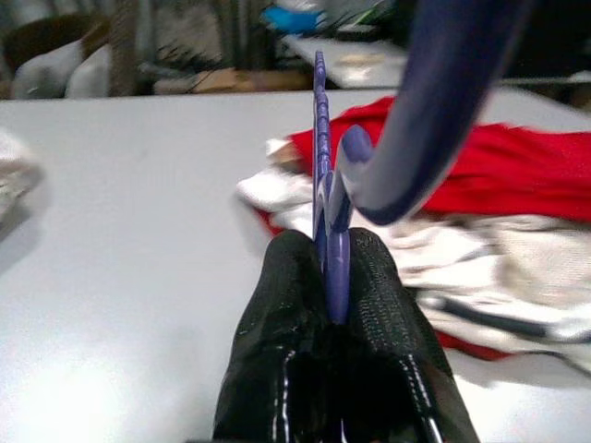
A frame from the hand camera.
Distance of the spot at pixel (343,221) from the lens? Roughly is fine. Roughly 7 centimeters from the viewpoint.
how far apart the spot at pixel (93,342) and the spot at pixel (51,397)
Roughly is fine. It's about 4 centimeters.
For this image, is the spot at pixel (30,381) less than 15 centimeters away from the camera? No.
